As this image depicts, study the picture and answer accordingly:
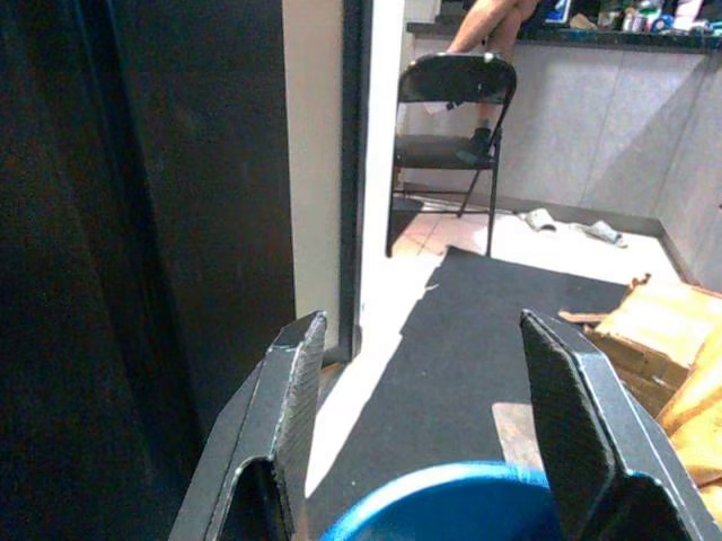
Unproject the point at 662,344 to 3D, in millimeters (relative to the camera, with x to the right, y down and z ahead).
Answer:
(651, 155, 987)

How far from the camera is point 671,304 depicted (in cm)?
110.8

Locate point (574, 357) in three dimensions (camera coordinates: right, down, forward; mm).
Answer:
(38, 15, 82)

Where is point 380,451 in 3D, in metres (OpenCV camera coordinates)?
(0.038, 0.374, 0.960)

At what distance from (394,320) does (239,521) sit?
1.320 m

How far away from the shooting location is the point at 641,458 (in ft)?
0.221

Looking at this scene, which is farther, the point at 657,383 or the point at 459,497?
the point at 657,383

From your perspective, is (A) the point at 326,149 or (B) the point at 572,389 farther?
(A) the point at 326,149

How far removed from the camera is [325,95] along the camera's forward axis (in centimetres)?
88.0

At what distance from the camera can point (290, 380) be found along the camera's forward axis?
82 mm

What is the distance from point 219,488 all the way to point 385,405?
41.38 inches

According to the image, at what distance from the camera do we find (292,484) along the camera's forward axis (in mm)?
77

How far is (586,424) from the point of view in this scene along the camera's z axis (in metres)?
0.075

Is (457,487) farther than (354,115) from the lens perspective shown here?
No

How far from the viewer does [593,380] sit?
0.079 m

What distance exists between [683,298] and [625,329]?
0.740 ft

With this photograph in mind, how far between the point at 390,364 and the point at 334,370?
148mm

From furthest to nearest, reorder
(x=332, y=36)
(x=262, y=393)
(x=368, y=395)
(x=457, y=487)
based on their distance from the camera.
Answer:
(x=368, y=395), (x=332, y=36), (x=457, y=487), (x=262, y=393)

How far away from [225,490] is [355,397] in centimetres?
106.2

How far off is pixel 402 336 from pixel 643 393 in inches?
23.60

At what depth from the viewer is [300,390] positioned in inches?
3.33

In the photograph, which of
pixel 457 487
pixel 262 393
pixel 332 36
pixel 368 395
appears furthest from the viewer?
pixel 368 395

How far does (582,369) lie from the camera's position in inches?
3.16
